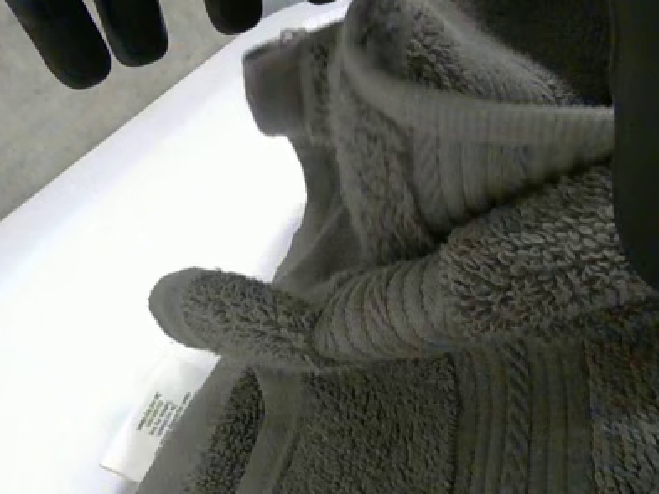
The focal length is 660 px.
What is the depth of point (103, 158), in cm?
67.0
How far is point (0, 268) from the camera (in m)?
0.515
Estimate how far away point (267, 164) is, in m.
0.417
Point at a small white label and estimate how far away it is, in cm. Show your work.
Pixel: (176, 377)
Endpoints: (117, 473), (187, 362)
Apparent size = sqrt((187 - 117)^2 + (473 - 362)^2) = 131 px
True size: about 4.4 cm
Distance = focal length * true size / apparent size = 660 * 4.4 / 131 = 22.2 cm
